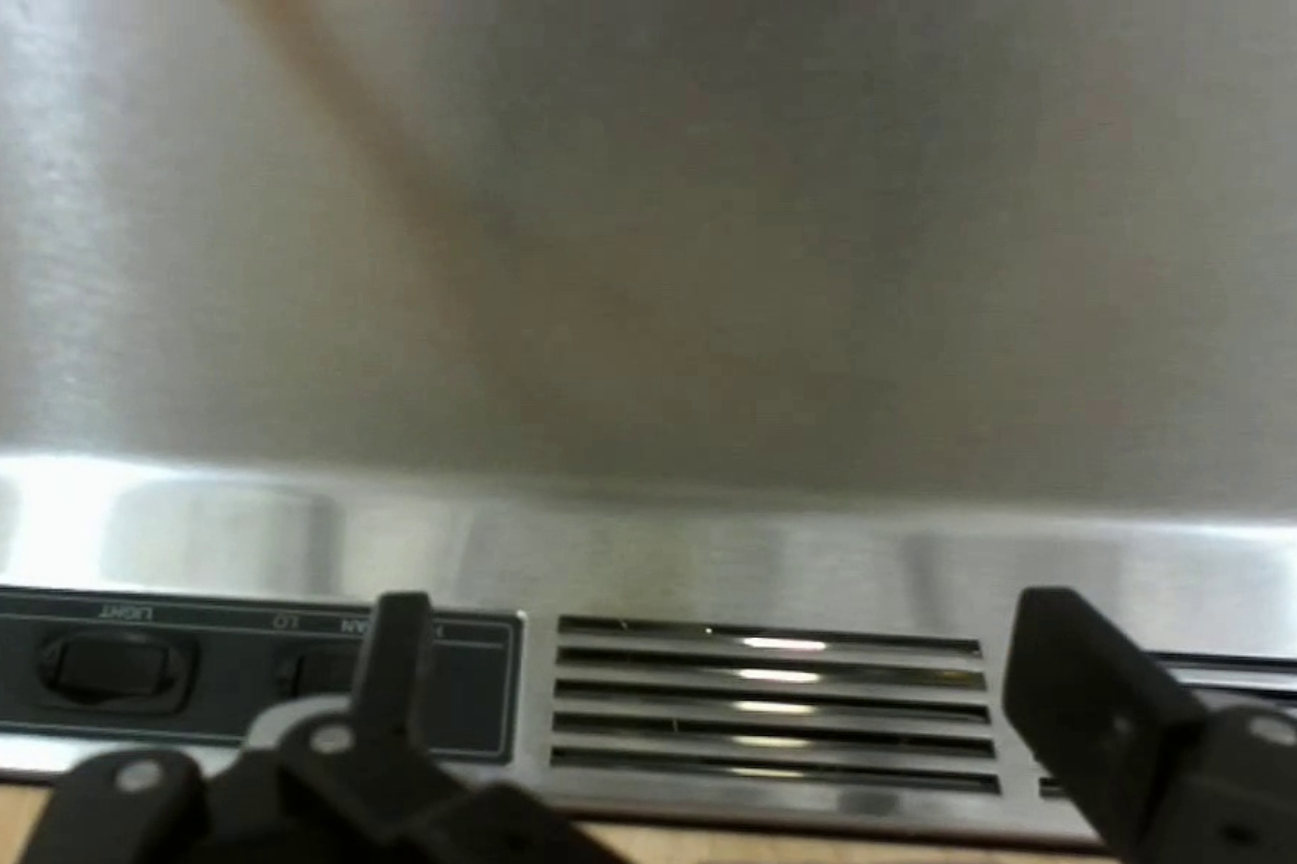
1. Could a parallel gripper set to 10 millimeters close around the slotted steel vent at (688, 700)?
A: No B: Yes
A
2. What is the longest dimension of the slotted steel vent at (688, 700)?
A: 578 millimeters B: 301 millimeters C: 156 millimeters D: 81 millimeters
D
